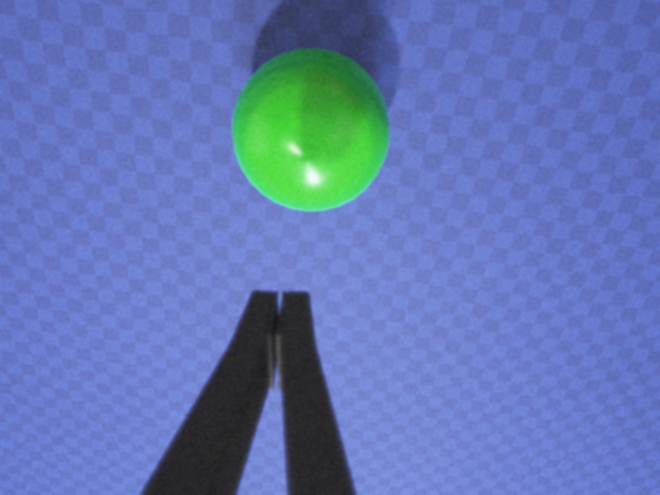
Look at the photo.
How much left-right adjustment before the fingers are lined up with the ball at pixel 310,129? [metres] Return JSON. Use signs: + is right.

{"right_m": 0.006}

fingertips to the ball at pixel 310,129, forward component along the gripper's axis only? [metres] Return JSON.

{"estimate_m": 0.053}

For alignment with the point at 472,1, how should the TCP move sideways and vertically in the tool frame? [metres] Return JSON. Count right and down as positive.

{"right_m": 0.065, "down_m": -0.064}

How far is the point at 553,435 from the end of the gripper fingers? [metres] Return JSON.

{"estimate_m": 0.246}

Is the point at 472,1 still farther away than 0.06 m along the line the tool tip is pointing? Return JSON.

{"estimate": true}

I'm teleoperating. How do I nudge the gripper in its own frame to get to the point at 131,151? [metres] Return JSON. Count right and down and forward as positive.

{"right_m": -0.074, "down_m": -0.006, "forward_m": 0.111}

